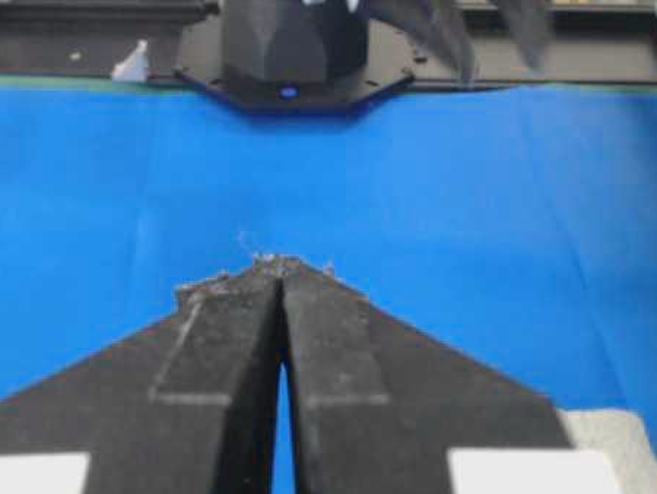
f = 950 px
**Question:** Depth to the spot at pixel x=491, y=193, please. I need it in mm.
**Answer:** About 681 mm.

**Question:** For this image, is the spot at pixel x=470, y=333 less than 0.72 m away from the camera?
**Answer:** yes

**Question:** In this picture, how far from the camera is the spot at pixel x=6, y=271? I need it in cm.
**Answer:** 58.7 cm or so.

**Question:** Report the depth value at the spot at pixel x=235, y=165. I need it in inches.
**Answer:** Approximately 27.4 in.

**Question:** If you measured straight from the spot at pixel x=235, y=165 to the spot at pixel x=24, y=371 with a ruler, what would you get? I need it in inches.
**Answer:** I'd say 9.5 in.

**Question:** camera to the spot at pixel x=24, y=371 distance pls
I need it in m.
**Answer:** I'd estimate 0.517 m.

